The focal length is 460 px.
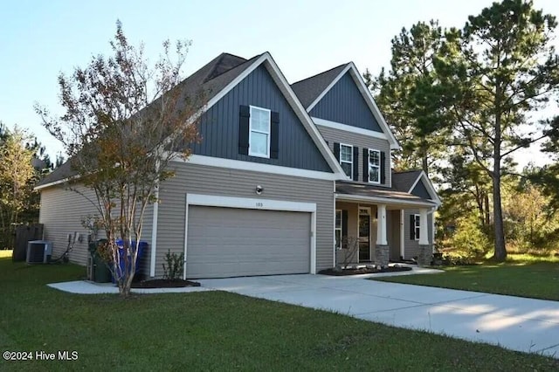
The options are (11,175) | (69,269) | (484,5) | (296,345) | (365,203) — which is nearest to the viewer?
(296,345)

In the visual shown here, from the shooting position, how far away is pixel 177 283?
35.3 ft

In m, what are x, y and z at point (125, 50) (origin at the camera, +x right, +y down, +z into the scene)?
(-3.12, -2.75, 9.41)

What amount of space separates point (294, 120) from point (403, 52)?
65.3 feet

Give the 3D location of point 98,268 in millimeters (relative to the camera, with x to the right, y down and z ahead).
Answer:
(-4301, 1959, 11023)

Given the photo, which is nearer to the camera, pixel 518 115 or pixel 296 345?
pixel 296 345

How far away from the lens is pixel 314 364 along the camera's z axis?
15.7 feet

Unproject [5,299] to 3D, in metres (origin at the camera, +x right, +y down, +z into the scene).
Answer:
(-5.07, 2.11, 8.60)

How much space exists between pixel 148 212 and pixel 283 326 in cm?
586

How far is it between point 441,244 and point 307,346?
79.1 feet

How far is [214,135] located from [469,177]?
18814 mm

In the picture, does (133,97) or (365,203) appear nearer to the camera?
(133,97)

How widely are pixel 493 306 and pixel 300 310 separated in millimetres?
3733

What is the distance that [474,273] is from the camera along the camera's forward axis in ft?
50.0

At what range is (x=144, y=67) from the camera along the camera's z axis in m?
9.54

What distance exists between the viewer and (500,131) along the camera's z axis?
75.8 feet

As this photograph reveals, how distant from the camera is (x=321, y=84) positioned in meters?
18.5

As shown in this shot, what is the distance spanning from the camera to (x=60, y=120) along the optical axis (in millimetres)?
9297

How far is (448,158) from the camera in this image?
29.1 m

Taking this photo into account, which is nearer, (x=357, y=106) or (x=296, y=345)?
(x=296, y=345)

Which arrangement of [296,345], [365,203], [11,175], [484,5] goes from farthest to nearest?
1. [11,175]
2. [484,5]
3. [365,203]
4. [296,345]

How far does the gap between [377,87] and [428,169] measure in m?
6.93

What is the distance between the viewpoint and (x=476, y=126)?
23.3 meters
